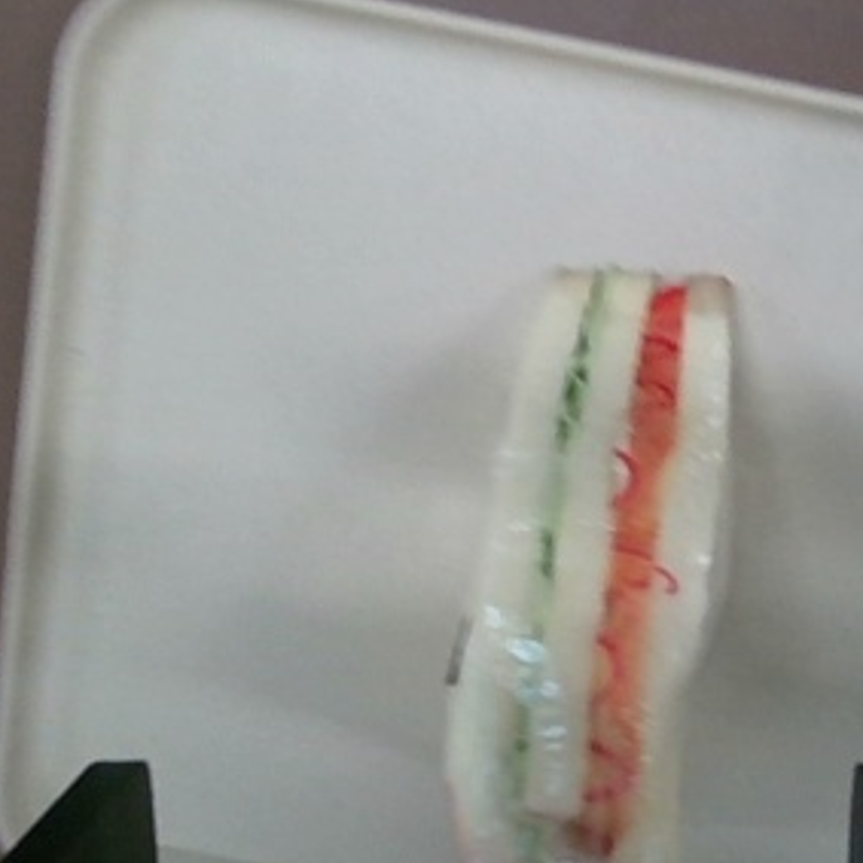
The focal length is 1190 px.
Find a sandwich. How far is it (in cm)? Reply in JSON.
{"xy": [608, 580], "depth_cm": 25.4}
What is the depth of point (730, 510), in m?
0.319
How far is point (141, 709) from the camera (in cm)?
33.9
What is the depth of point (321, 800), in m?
0.342
